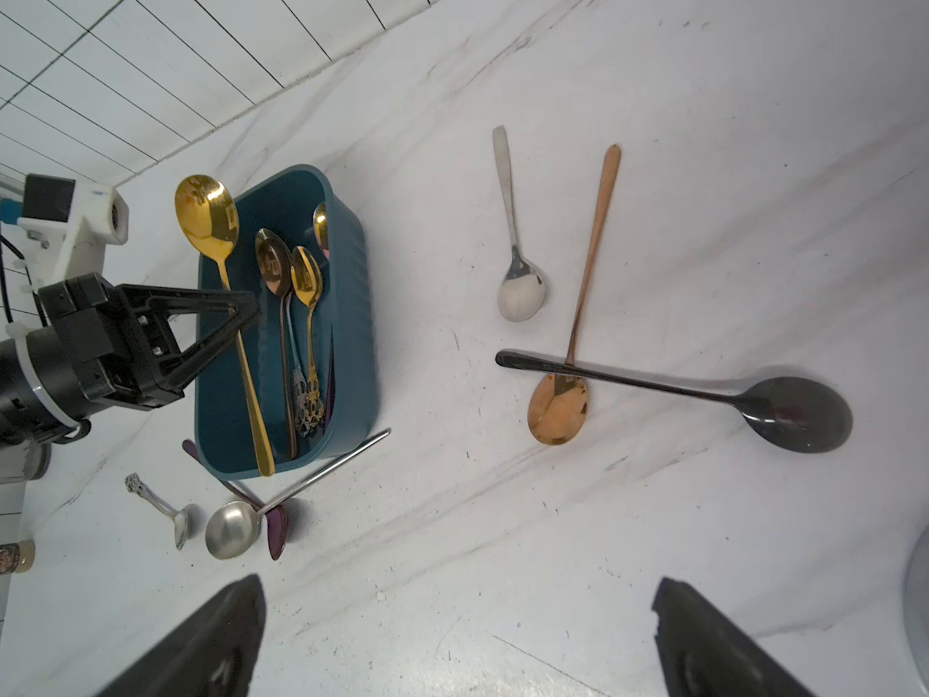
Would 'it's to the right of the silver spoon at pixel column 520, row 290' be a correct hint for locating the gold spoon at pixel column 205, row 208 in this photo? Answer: No.
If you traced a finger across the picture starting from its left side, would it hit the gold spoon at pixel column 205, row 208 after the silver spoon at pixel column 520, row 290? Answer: No.
